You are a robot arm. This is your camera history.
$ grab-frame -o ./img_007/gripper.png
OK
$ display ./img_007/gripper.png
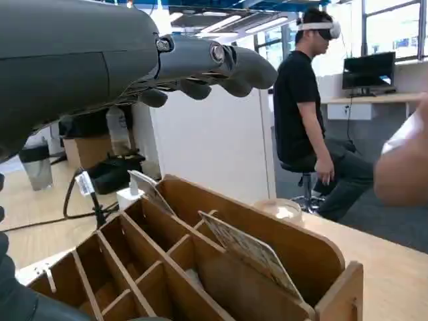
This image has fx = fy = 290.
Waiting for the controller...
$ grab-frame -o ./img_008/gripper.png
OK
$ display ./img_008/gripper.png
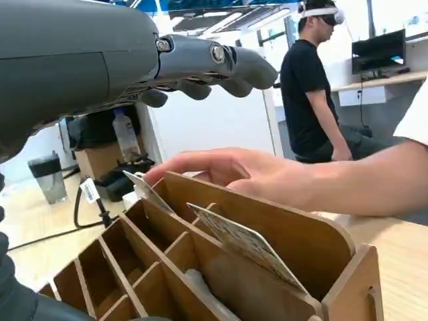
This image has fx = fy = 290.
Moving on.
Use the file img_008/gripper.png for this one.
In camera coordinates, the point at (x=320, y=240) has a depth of 123mm.
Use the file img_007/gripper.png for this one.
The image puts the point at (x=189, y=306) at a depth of 166mm.
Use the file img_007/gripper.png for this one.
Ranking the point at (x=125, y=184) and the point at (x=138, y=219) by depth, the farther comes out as the point at (x=125, y=184).
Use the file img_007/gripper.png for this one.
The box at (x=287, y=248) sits 157mm from the camera.
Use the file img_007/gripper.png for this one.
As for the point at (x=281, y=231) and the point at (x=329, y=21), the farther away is the point at (x=329, y=21).
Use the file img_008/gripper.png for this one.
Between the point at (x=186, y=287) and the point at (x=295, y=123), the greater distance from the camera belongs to the point at (x=295, y=123).
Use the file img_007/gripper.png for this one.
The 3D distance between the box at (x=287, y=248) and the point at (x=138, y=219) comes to 166mm.
